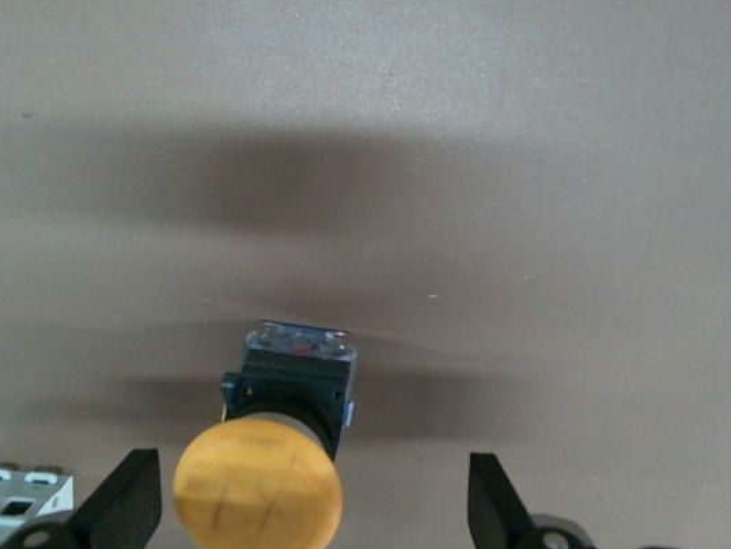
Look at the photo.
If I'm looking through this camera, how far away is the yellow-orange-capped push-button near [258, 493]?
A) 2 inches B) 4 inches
B

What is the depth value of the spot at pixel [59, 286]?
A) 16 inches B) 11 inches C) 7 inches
C

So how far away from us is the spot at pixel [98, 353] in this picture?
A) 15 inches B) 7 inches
B

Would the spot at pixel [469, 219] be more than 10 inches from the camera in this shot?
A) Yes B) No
B

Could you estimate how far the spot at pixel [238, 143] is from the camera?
7 inches

